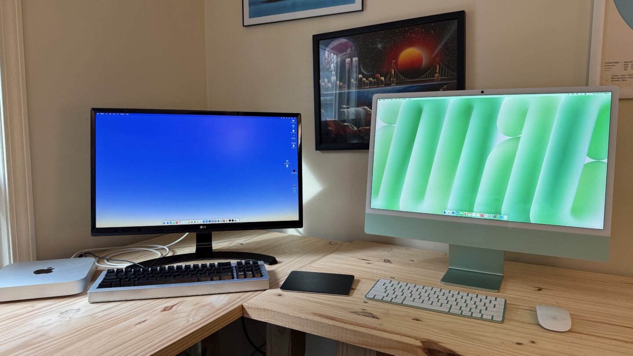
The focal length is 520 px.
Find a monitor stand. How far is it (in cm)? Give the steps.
Location: (206, 254)
Endpoints: (126, 267), (276, 259)
Apparent size = sqrt((276 - 126)^2 + (267 - 259)^2) = 150 px
Real size: about 37.4 cm
Distance from the camera = focal length * real size / apparent size = 520 * 37.4 / 150 = 129.7 cm
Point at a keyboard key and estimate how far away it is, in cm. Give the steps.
Location: (425, 306)
Endpoints: (402, 302), (447, 310)
Apparent size = sqrt((447 - 402)^2 + (310 - 302)^2) = 46 px
Real size: about 8.8 cm
Distance from the camera = focal length * real size / apparent size = 520 * 8.8 / 46 = 99.5 cm
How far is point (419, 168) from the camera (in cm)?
117.7
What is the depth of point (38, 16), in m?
1.237
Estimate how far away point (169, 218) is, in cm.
124.6
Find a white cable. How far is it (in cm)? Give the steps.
Location: (129, 249)
Endpoints: (71, 258), (188, 234)
Apparent size = sqrt((188 - 71)^2 + (258 - 234)^2) = 119 px
Real size: about 32.5 cm
Distance from the camera = focal length * real size / apparent size = 520 * 32.5 / 119 = 142.0 cm
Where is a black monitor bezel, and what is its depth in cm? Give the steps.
Location: (194, 227)
Endpoints: (92, 183), (303, 183)
Apparent size = 303 - 92 = 211 px
Real size: about 51.2 cm
Distance from the camera = focal length * real size / apparent size = 520 * 51.2 / 211 = 126.2 cm
